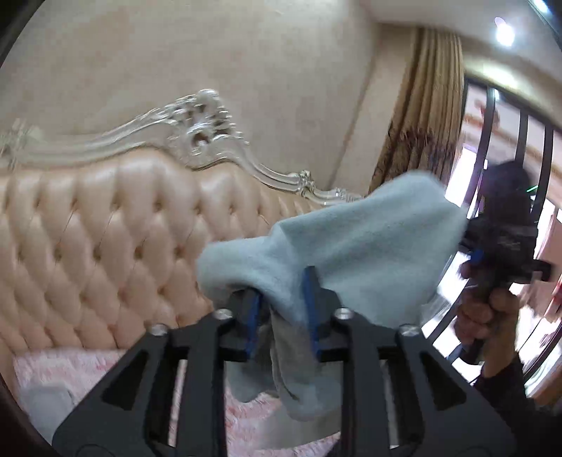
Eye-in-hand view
Query: Compute the depth of the spot at x=380, y=284 in camera coordinates. Measure in cm.
Result: 13.5 centimeters.
Query: I'd like to know which is nearer the camera: the spot at x=305, y=224 or the spot at x=158, y=77.
Result: The spot at x=305, y=224.
Query: Could you estimate how much farther the spot at x=220, y=133 is from the camera than the spot at x=189, y=276? Measure in cm.
Result: 10.1 centimeters.
Query: From this vantage point, how far off is the spot at x=296, y=192? Measure in cm.
Result: 115.0 centimeters.
Query: distance camera the spot at x=296, y=153
Measure in cm.
Result: 116.9 centimeters.
Query: How far from the spot at x=220, y=133 is the spot at x=380, y=284? Measure in cm.
Result: 78.3 centimeters.
